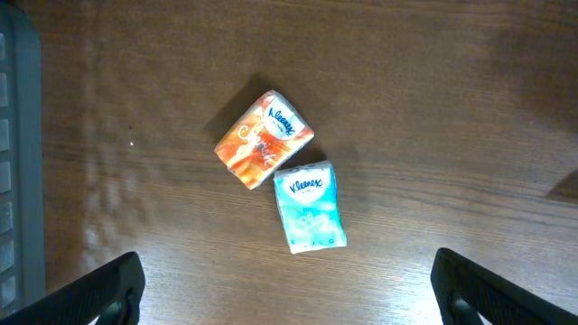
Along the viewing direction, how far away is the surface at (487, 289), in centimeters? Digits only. 7.0
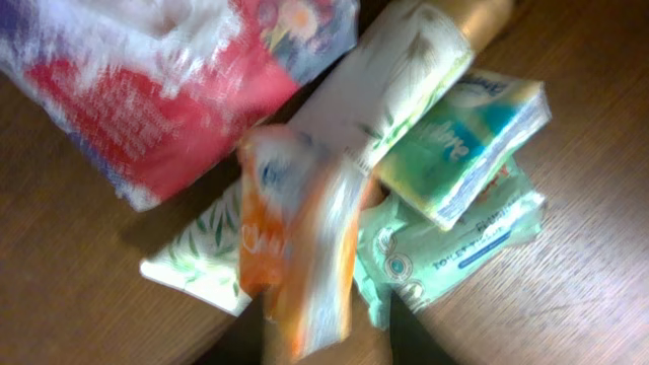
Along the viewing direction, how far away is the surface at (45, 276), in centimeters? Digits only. 18.7
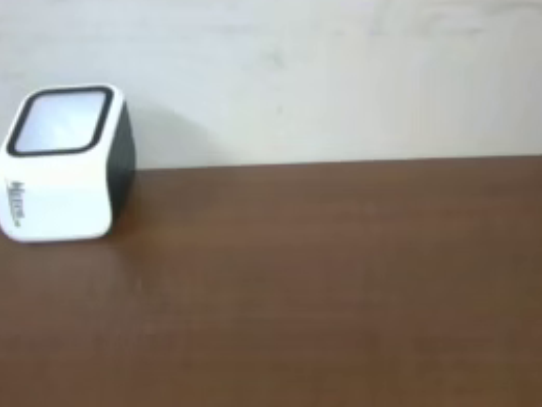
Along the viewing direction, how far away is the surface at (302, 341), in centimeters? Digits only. 39.9
